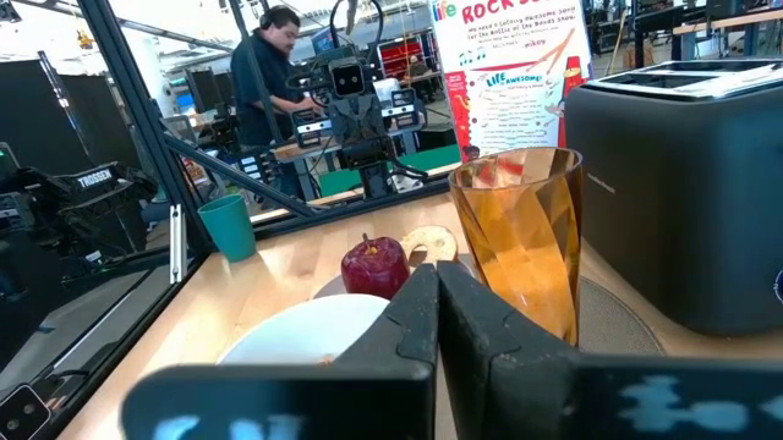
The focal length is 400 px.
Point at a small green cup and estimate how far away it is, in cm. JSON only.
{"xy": [224, 213], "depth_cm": 65.6}
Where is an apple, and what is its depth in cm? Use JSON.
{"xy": [376, 270], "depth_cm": 37.0}
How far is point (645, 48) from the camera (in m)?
3.845
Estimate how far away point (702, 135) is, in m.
0.242
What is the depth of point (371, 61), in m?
0.606
